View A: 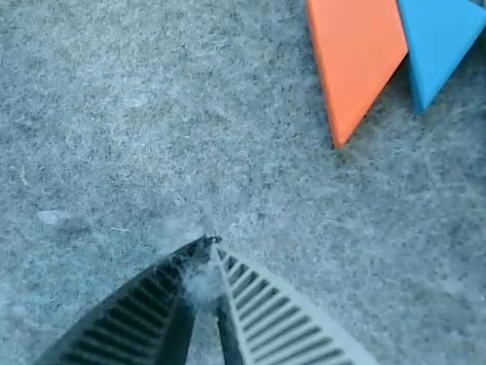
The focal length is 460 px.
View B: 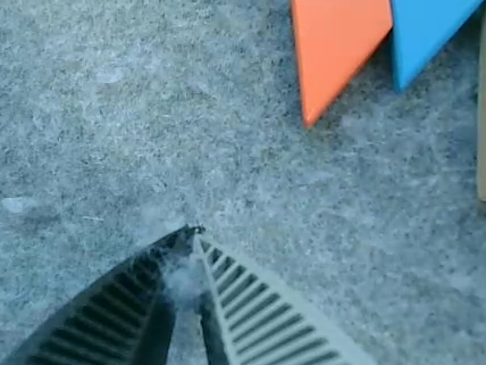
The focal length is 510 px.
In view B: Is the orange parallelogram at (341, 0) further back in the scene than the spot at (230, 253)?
yes
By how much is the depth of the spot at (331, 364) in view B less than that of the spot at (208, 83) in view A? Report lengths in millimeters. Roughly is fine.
64
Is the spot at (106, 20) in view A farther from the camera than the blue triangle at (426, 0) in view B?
yes
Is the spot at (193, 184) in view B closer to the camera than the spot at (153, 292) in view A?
no
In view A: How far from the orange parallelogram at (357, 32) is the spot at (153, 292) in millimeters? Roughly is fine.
92
